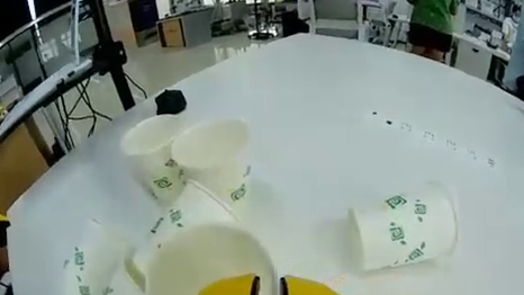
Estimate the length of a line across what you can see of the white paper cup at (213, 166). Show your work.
Real size ≈ 5.8 cm
Endpoints: (180, 166), (249, 166)
Size in pixels = 249 - 180 = 69 px
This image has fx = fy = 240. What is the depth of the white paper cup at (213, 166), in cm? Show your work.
Depth = focal length × real size / size in pixels = 240 × 5.8 / 69 = 20.2 cm
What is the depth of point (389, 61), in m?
0.625
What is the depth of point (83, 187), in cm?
29.4
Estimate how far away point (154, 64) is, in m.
3.591
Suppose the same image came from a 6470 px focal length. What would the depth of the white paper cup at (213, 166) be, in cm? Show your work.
Depth = focal length × real size / size in pixels = 6470 × 5.8 / 69 = 543.9 cm
